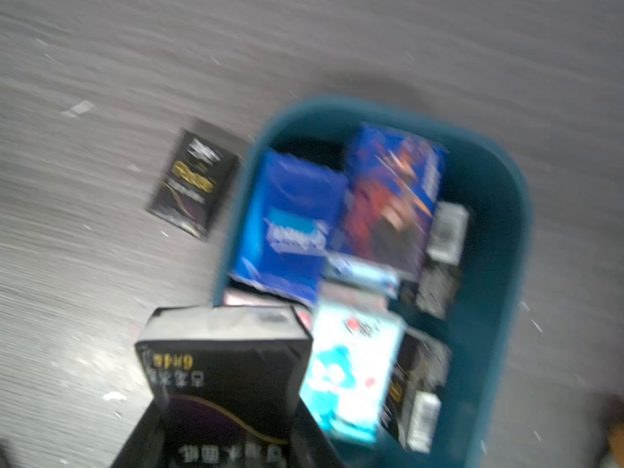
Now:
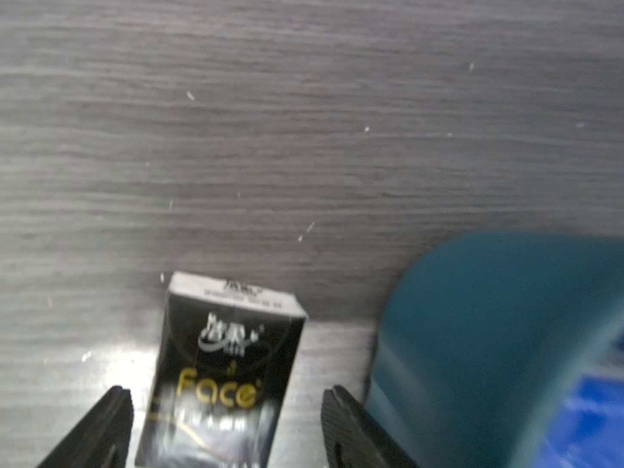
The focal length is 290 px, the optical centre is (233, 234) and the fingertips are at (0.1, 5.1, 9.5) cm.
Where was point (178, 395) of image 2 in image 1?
[176, 175]
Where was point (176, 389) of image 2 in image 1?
[175, 172]
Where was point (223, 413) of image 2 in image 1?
[196, 192]
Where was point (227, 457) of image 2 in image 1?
[192, 216]
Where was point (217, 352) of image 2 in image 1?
[199, 160]
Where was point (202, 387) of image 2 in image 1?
[188, 175]
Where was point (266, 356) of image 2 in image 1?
[221, 170]
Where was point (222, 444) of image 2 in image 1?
[191, 208]
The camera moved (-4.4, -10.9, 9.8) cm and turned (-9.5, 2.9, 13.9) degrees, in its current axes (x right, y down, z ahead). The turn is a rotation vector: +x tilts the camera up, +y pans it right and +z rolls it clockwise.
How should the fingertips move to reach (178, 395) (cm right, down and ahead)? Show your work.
In image 1: (176, 175)
Lens distortion: small
With the camera's turn undone = (176, 175) rotated by (9.5, -2.9, -13.9) degrees = (138, 141)
Disparity in y = 141 - 395 = -254 px
Pixels from centre = 141 - 234 = -93 px
Depth = (focal length * move down - pixels from centre * move ahead) / disparity = (290 * (-10.9) - (-93) * 9.8) / (-254) = (-3161 - (-911.4)) / (-254) = -2249.6 / (-254) = 8.9 cm
Right of the camera ~ -1.7 cm
Down from the camera ~ 4.6 cm
Offset = (right, down, depth) - fingertips = (-1.7, 4.6, 8.9) - (0.1, 5.1, 9.5) = (-1.8, -0.5, -0.6) cm
If I closed now, would that point be between the fingertips? yes
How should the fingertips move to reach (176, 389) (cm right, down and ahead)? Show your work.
In image 1: (175, 172)
Lens distortion: small
With the camera's turn undone = (175, 172) rotated by (9.5, -2.9, -13.9) degrees = (136, 138)
Disparity in y = 138 - 389 = -251 px
Pixels from centre = 138 - 234 = -96 px
Depth = (focal length * move down - pixels from centre * move ahead) / disparity = (290 * (-10.9) - (-96) * 9.8) / (-251) = (-3161 - (-940.8)) / (-251) = -2220.2 / (-251) = 8.8 cm
Right of the camera ~ -1.7 cm
Down from the camera ~ 4.4 cm
Offset = (right, down, depth) - fingertips = (-1.7, 4.4, 8.8) - (0.1, 5.1, 9.5) = (-1.8, -0.7, -0.7) cm
If I closed now, would that point be between the fingertips? yes
